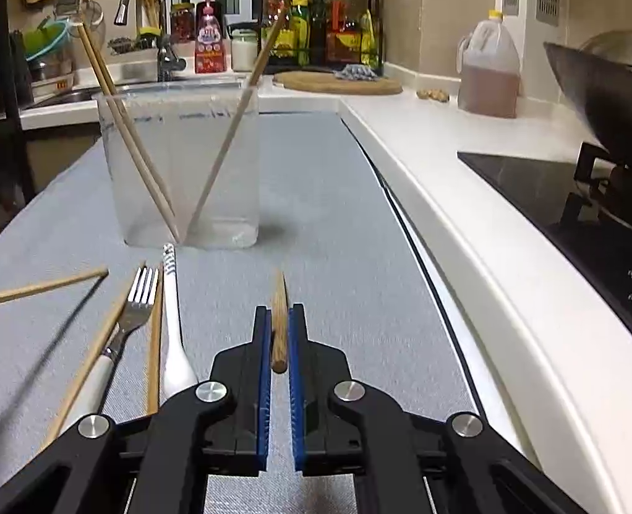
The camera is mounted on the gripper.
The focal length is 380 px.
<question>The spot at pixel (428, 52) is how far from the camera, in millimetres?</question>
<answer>844 mm</answer>
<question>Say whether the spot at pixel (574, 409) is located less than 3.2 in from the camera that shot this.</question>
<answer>no</answer>
